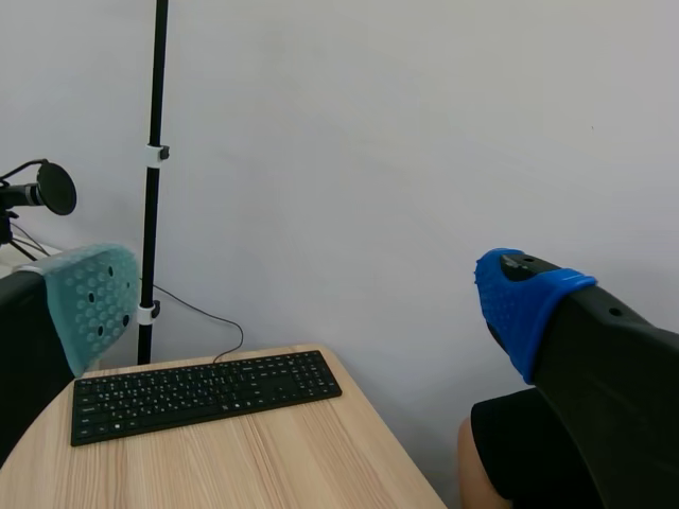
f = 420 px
Q: Let me know the depth of the spot at (23, 76). [cm] Round it. Reply in plain English.
A: The distance between the camera and the spot at (23, 76) comes out to 84 cm.
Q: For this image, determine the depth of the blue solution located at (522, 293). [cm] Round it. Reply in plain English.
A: I can't spot any blue solution.
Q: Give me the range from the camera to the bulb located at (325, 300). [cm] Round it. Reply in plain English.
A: I can't tell, because I don't see any bulb.
Q: Estimate how far the spot at (499, 485) lies from the spot at (602, 89) in the physical scene. [cm] Round it. Reply in plain English.
A: Between the spot at (602, 89) and the spot at (499, 485), the distance is 63 cm.
Q: Please report the distance between the lens and the stand located at (154, 180). [cm] Round it. Reply in plain English.
A: The stand located at (154, 180) appears at a camera distance of 66 cm.
